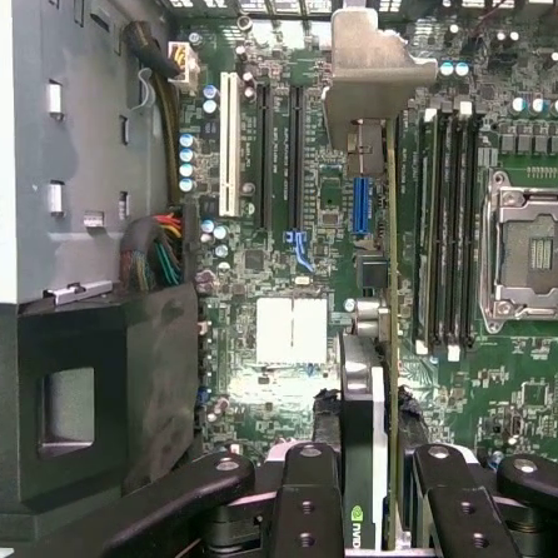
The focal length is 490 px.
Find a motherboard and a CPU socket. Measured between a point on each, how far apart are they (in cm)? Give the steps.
Motherboard: at (538, 269), depth ≈ 31.2 cm
CPU socket: at (541, 233), depth ≈ 31.1 cm
Difference in the image plane ≈ 2.3 cm
Depth difference = 31.2 - 31.1 = 0.1 cm
Total distance = sqrt(difference in the image plane^2 + depth difference^2) = sqrt(2.3^2 + 0.1^2) = 2.3 cm
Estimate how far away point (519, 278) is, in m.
0.312
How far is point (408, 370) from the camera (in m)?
0.319
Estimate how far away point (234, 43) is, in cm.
30.4
